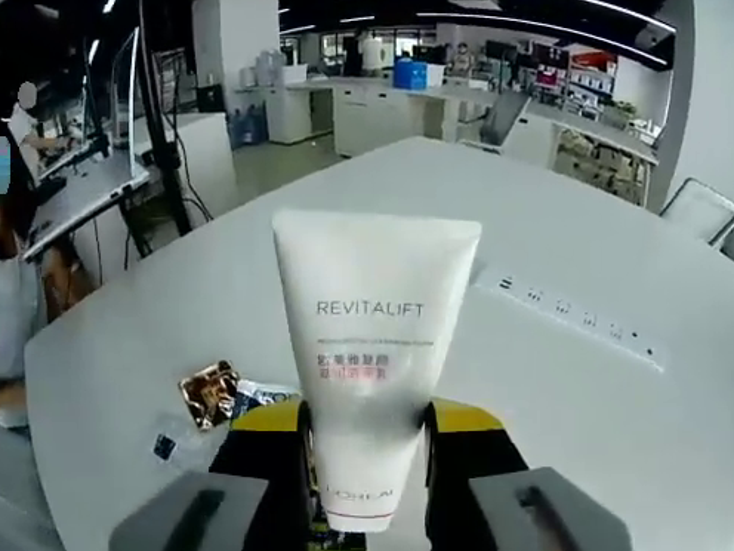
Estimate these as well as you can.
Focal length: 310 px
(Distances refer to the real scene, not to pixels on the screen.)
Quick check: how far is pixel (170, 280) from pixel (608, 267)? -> 27.0 inches
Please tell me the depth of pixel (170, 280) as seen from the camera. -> 15.5 inches
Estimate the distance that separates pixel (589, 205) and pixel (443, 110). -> 97.6 inches
